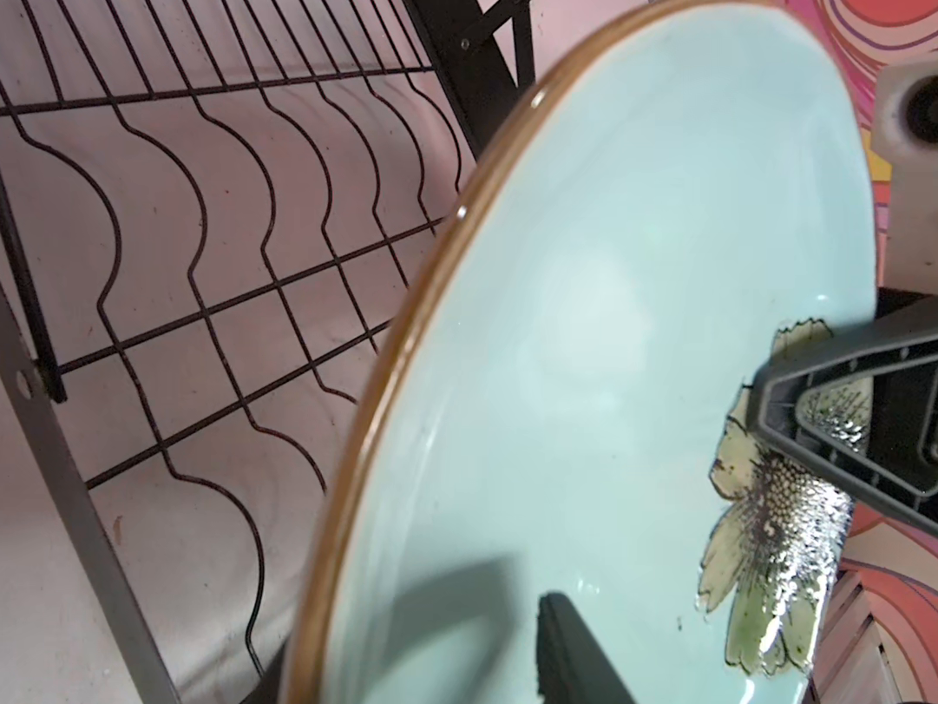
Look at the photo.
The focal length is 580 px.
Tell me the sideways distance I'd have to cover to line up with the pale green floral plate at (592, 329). right 2.8 cm
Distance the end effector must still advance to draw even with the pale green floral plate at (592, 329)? roughly 2.6 cm
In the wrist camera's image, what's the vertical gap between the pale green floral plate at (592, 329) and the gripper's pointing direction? up 3.8 cm
